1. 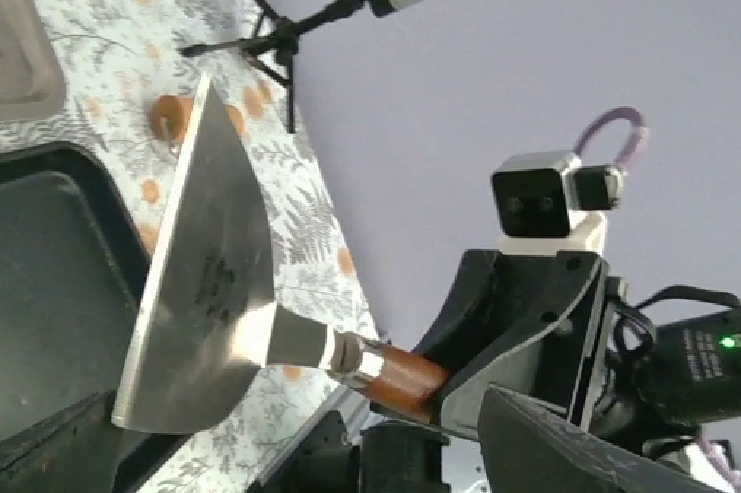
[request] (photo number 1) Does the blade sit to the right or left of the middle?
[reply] left
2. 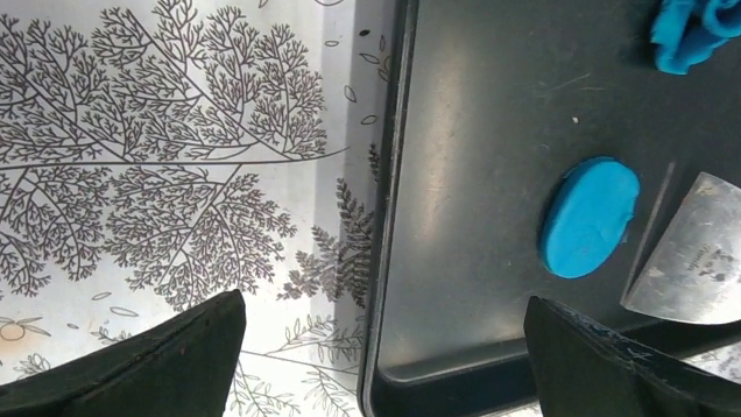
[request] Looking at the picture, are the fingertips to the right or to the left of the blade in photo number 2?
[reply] left
